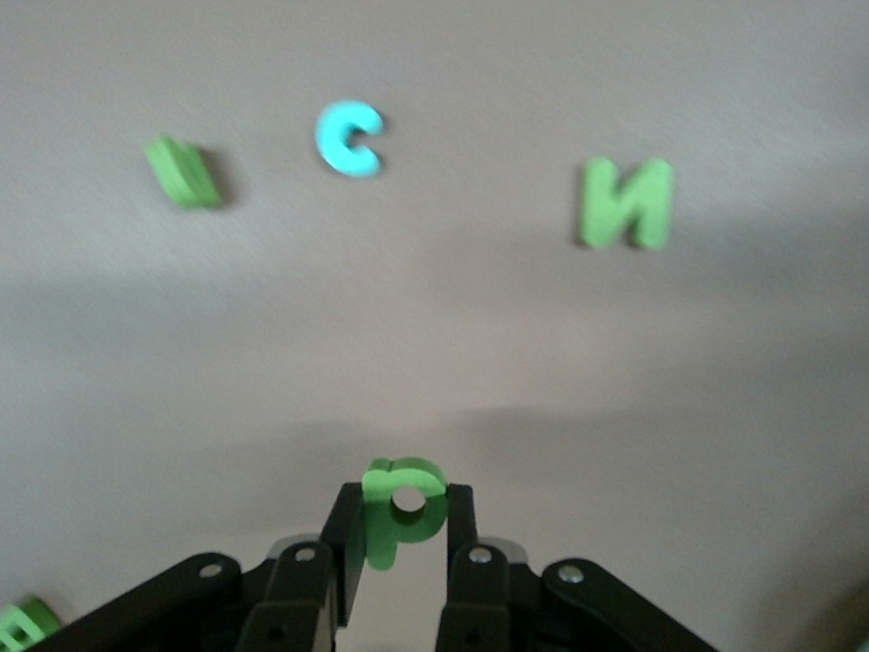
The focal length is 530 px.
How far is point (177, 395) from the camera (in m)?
0.218
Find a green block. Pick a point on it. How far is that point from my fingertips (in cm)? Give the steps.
Where the fingertips would meet: at (405, 530), depth ≈ 16.4 cm
Green block: at (638, 207), depth ≈ 19.3 cm
Forward = object depth - fingertip depth = 19.3 - 16.4 = 2.9 cm
Right of the fingertips ≈ 8.4 cm
Down from the fingertips ≈ -10.8 cm
Straight-line distance = √(forward² + right² + down²) = √(2.9² + 8.4² + (-10.8)²) = 14.0 cm
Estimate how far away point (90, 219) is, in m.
0.206
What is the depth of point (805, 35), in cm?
18.8
